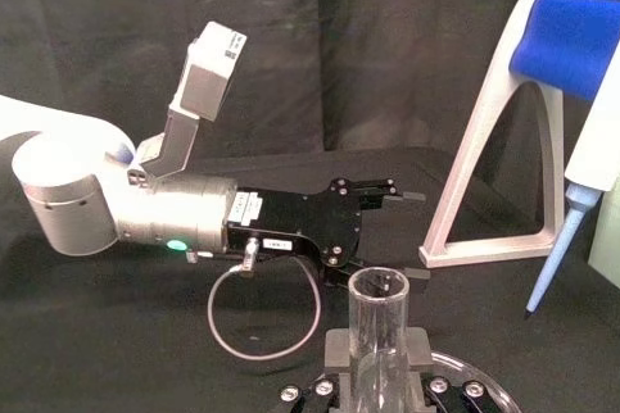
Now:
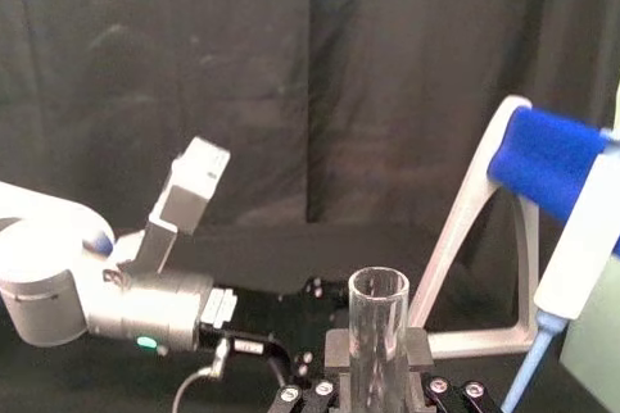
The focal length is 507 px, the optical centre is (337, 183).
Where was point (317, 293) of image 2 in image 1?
[342, 192]
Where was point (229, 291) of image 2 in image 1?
[254, 194]
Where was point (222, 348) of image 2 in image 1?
[251, 246]
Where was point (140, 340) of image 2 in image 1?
[170, 244]
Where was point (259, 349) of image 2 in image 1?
[288, 245]
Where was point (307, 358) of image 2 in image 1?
[336, 250]
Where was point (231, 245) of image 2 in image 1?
[251, 174]
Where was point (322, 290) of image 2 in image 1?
[347, 189]
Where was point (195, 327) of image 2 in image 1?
[223, 227]
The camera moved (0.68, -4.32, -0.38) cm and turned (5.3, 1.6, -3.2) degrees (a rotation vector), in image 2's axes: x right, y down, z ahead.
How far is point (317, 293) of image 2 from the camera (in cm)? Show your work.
Match in image 1: (342, 192)
Lens distortion: small
Corrected for the turn = (342, 192) rotated by (-5.3, -1.6, 3.2) degrees = (326, 239)
Parallax in y = 239 − 293 = -54 px
Pixels from centre = 239 − 183 = 56 px
Depth = (focal length × move down − pixels from centre × move ahead) / parallax = (507 × (-4.32) − 56 × (-0.38)) / (-54) = (-2190.24 − (-21.28)) / (-54) = -2168.96 / (-54) = 40.2 cm
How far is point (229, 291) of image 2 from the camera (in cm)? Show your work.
Match in image 1: (254, 194)
Lens distortion: small
Corrected for the turn = (254, 194) rotated by (-5.3, -1.6, 3.2) degrees = (237, 236)
Parallax in y = 236 − 291 = -55 px
Pixels from centre = 236 − 183 = 53 px
Depth = (focal length × move down − pixels from centre × move ahead) / parallax = (507 × (-4.32) − 53 × (-0.38)) / (-55) = (-2190.24 − (-20.14)) / (-55) = -2170.1 / (-55) = 39.5 cm
